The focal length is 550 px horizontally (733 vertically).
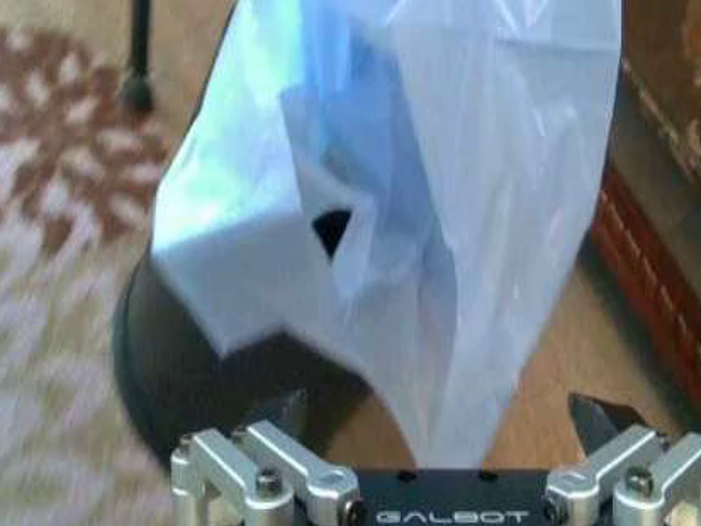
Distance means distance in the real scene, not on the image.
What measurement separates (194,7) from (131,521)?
50.7 centimetres

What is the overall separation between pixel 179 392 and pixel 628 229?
66.1 centimetres

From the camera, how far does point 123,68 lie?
63.9 centimetres

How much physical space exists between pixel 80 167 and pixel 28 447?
0.21 m

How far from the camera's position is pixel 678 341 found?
77.1cm

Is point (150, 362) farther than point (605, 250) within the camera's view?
No

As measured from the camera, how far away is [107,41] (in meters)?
0.64

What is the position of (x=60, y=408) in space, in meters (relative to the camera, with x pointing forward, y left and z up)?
(0.459, 0.224, -0.084)

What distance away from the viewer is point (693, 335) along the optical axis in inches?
29.80

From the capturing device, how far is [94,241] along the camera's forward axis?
1.742 ft

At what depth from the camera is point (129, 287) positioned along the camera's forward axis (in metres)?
0.52

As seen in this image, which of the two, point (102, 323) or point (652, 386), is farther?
point (652, 386)

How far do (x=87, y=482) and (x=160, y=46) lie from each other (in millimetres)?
406

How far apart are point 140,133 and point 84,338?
7.66 inches

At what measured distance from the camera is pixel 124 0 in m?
0.68

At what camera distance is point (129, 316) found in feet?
1.57

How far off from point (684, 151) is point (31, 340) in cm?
71.8

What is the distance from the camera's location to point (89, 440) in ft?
1.51

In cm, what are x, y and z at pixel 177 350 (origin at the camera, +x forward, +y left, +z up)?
(42.1, 12.5, -4.7)

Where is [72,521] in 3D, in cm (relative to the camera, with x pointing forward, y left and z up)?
(43.1, 20.1, -14.1)
